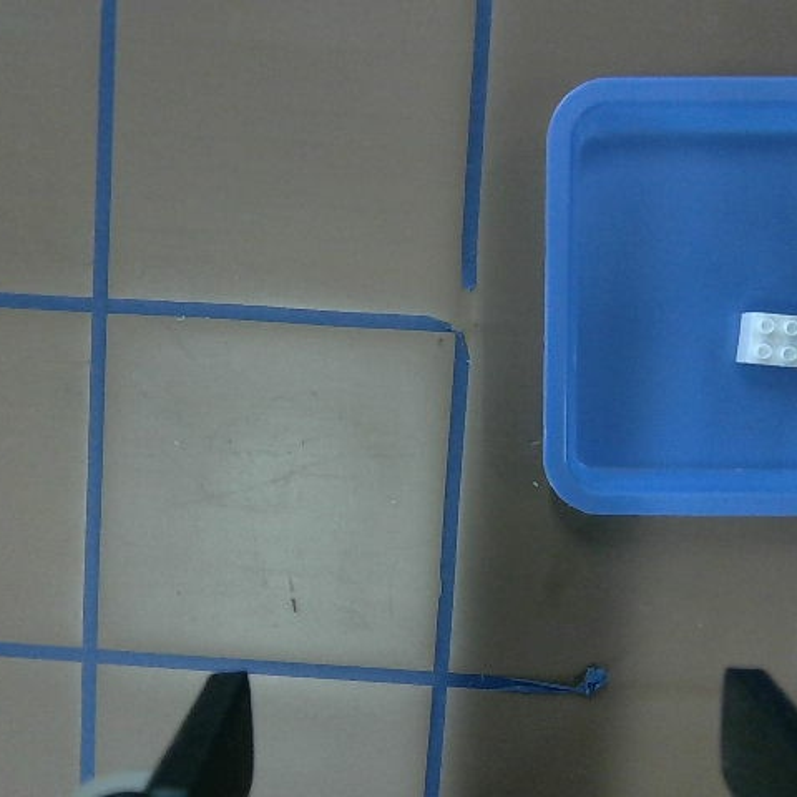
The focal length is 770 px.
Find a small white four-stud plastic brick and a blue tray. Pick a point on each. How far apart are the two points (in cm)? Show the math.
Small white four-stud plastic brick: pixel (789, 341), depth ≈ 48.0 cm
Blue tray: pixel (713, 198), depth ≈ 49.2 cm
Difference across the image ≈ 10.2 cm
Depth difference = 49.2 − 48.0 = 1.2 cm
Distance = √(difference across the image² + depth difference²) = √(10.2² + 1.2²) = 10.3 cm
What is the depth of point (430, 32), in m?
0.490
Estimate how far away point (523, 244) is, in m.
0.499
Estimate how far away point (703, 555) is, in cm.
51.3
